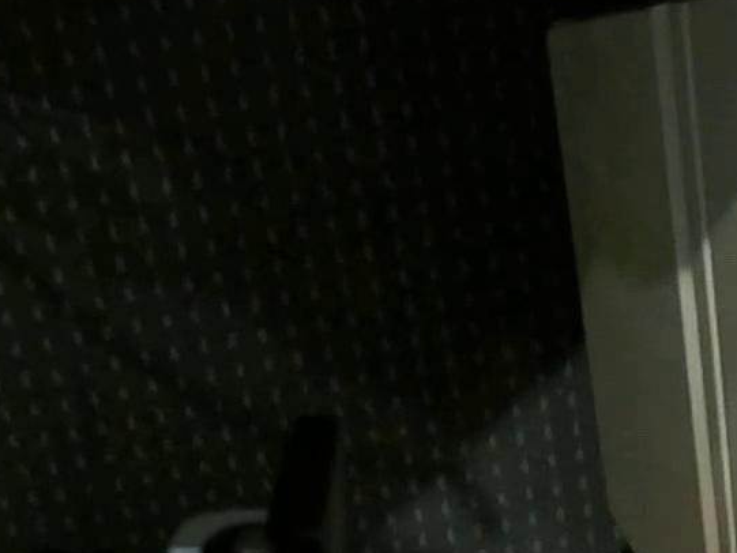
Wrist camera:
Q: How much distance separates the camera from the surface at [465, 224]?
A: roughly 86.5cm
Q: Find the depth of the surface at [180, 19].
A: roughly 83.5cm
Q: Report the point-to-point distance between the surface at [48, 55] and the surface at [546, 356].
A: roughly 48.5cm
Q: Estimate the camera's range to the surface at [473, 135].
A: roughly 85.1cm
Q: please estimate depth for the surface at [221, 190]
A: roughly 86.3cm
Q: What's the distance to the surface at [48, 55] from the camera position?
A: roughly 84.0cm
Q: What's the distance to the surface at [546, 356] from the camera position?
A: roughly 88.4cm
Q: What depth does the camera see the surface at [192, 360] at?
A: roughly 89.2cm
